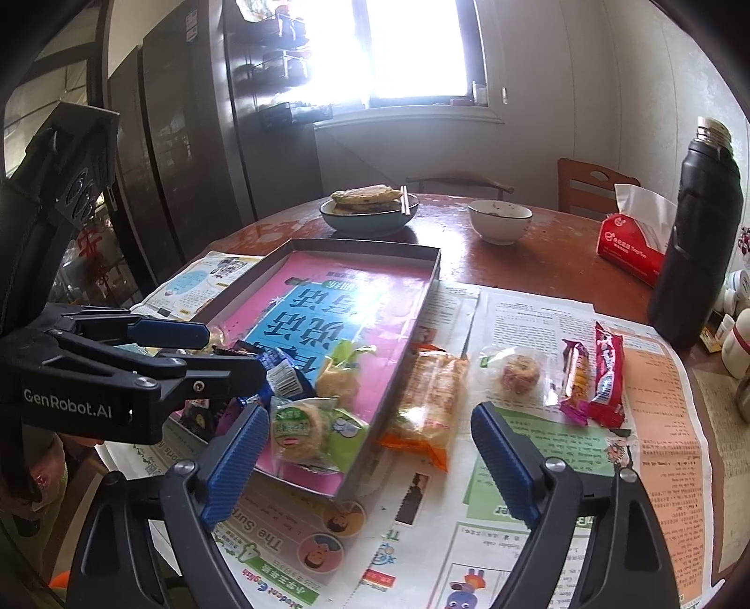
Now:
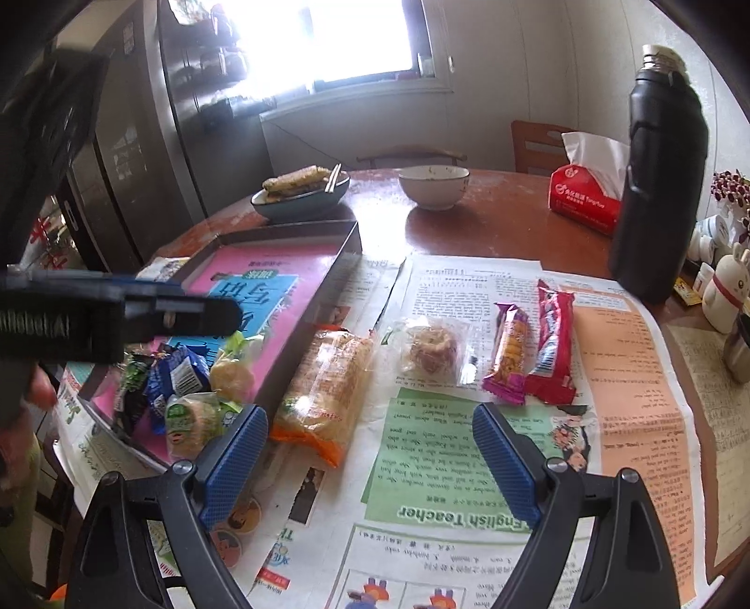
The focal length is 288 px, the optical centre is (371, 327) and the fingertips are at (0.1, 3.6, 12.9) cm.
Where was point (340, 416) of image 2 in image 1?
[450, 427]
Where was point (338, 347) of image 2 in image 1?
[442, 366]
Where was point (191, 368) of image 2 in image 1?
[292, 371]
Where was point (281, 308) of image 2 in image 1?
[373, 323]
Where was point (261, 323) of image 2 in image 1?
[354, 334]
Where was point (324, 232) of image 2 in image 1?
[405, 254]
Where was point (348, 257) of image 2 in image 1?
[434, 282]
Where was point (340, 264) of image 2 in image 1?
[429, 289]
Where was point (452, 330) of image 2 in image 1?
[536, 360]
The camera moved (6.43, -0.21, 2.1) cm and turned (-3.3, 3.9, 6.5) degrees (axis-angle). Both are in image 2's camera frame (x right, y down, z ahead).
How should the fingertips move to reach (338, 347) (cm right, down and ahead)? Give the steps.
Match in image 1: (442, 366)
Lens distortion: small
With the camera's turn undone = (442, 366) rotated by (3.3, -3.9, -6.5) degrees = (424, 342)
Shift in x = 424 - 338 = 86 px
Pixels from centre = 424 - 371 = 53 px
Depth = (focal length * move right - pixels from centre * move ahead) / shift = (288 * 6.43 - 53 * 2.1) / 86 = (1851.84 - 111.3) / 86 = 1740.54 / 86 = 20.2 cm
Right of the camera = (x - centre x) * depth / focal length = (338 - 371) * 20.2 / 288 = -2.3 cm
Down from the camera = (y - centre y) * depth / focal length = (347 - 327) * 20.2 / 288 = 1.4 cm
From the fingertips = (right, down, depth) - fingertips = (-2.3, 1.4, 20.2) - (0.1, 3.6, 12.9) = (-2.4, -2.2, 7.3) cm
Between the fingers? no
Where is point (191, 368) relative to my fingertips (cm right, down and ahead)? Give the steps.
Match in image 1: (292, 371)
Lens distortion: too large to triangulate
Estimated depth ≈ 17.8 cm
Right of the camera ≈ -13.1 cm
Down from the camera ≈ 3.0 cm
From the fingertips = (right, down, depth) - fingertips = (-13.1, 3.0, 17.8) - (0.1, 3.6, 12.9) = (-13.2, -0.6, 4.9) cm
Between the fingers? no
